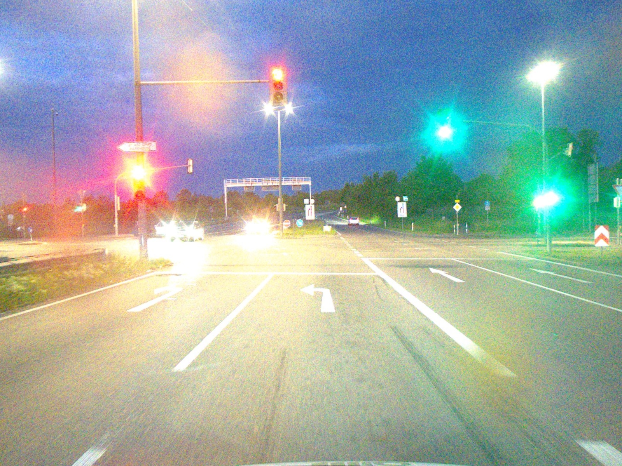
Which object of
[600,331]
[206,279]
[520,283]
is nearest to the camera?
[600,331]

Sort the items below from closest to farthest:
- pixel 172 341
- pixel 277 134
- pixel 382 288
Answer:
pixel 172 341
pixel 382 288
pixel 277 134

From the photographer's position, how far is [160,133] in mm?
22556

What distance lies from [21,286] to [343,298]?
6295mm

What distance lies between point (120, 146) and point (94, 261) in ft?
21.3

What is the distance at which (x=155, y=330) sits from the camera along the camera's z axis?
30.6 ft

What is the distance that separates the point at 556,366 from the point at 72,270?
1268 cm

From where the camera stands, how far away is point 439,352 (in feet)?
25.7

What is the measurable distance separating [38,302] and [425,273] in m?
11.4

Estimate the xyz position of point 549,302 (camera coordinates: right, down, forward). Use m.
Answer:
(4.82, 1.35, 12.57)

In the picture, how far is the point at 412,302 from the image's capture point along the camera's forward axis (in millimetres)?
12572

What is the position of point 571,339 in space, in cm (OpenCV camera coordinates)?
(363, 141, 864)

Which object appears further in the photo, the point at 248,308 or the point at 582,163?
the point at 582,163

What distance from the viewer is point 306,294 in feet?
46.3

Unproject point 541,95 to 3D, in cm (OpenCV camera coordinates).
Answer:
(1462, -832, 3934)

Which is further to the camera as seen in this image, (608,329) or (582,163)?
(582,163)

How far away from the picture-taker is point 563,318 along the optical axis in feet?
34.3

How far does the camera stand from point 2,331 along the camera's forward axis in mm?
9190

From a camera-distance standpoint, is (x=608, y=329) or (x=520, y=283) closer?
(x=608, y=329)

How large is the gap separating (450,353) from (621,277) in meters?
12.8

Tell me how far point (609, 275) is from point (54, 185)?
59015 millimetres

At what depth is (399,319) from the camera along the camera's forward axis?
10465 millimetres

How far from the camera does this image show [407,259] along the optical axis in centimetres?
2663
